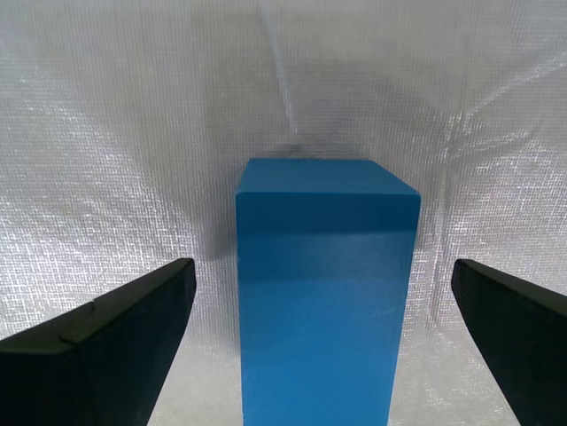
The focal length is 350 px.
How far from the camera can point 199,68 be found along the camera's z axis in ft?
0.33

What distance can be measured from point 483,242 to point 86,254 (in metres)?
0.14

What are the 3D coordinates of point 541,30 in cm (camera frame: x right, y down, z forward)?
(7.3, -5.4, 10.1)

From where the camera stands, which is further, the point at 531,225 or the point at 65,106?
the point at 531,225

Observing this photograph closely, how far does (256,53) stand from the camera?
9.9 cm

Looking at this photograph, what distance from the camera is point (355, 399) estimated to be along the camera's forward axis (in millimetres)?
98

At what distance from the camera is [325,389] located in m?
0.10

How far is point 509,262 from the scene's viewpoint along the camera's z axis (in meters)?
0.13

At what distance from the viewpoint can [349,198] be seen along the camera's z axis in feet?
0.25

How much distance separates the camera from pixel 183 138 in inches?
4.19

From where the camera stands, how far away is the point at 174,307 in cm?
9.0

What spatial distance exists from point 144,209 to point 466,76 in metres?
0.11

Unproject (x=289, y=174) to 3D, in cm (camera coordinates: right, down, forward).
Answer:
(0.0, -1.1, 9.1)

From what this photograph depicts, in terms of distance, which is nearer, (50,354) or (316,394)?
(50,354)

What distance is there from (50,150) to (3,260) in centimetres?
4.4

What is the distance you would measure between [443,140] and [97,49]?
10.7 cm

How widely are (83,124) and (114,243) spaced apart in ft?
0.13

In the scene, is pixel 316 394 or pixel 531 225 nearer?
pixel 316 394

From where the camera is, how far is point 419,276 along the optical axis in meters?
0.13

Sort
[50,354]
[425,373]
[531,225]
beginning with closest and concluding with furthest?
[50,354], [531,225], [425,373]

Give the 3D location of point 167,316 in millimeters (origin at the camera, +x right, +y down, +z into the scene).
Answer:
(-31, 25, 87)

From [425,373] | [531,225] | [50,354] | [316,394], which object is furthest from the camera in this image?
[425,373]
